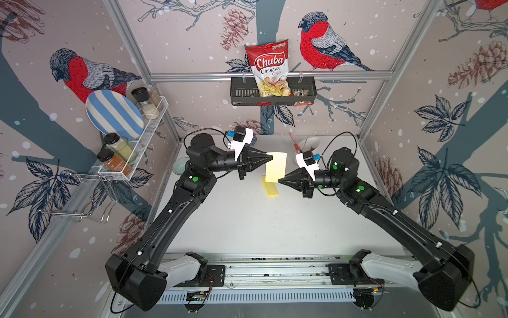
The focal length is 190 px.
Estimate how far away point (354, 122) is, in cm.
123.3
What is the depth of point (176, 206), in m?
0.460
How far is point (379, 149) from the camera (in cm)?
111.3
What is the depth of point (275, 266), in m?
0.785
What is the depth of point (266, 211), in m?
0.935
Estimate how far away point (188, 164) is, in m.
0.531
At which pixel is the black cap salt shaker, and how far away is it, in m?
(150, 113), 0.847 m
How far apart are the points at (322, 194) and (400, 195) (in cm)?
57.0
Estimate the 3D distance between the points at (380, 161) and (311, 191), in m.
0.753
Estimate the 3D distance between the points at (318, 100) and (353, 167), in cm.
69.7
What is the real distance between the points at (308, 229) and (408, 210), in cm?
48.7
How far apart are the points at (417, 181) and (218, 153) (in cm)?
87.9
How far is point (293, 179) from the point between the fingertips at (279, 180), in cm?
5.2
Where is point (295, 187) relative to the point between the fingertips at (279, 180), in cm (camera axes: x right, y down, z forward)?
5.4, 2.3, -0.4
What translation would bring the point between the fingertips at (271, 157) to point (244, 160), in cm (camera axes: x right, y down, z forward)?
-7.7, 0.5, -4.8
